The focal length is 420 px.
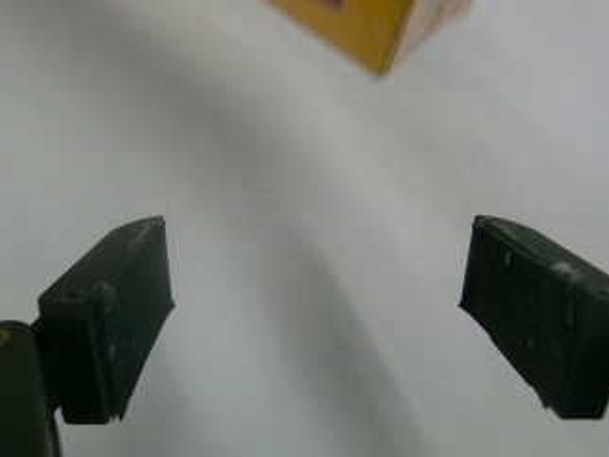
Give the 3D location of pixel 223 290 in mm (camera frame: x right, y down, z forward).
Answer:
(-31, 24, 157)

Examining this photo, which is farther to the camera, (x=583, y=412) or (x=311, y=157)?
(x=311, y=157)

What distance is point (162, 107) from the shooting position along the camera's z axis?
0.616ft

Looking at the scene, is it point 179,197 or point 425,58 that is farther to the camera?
point 425,58

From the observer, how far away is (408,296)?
0.162 metres

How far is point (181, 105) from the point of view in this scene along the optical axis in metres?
0.189

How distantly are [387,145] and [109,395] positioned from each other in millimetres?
153

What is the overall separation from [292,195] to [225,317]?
0.057 meters

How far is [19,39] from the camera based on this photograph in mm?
198

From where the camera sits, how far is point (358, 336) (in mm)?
155

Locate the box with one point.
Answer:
[387,33]

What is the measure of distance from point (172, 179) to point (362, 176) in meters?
0.082

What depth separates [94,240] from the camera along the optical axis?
161 mm

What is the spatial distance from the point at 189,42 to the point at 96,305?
17.5cm

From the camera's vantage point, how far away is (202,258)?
0.162 meters

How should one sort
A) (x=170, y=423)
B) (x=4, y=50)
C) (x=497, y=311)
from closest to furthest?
1. (x=497, y=311)
2. (x=170, y=423)
3. (x=4, y=50)

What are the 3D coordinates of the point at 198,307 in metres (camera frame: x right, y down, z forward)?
(-0.040, 0.030, 0.154)

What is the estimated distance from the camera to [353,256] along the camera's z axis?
0.167 m
